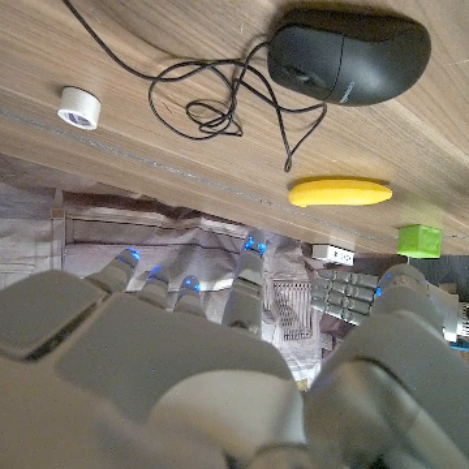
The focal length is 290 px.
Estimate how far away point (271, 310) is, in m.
0.941
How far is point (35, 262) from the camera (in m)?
0.599
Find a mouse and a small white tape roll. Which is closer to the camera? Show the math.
Mouse: at (348, 59), depth ~ 18.2 cm
Small white tape roll: at (74, 107), depth ~ 31.4 cm
Depths: 18.2 < 31.4
Closer: mouse
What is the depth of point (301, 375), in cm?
97.0
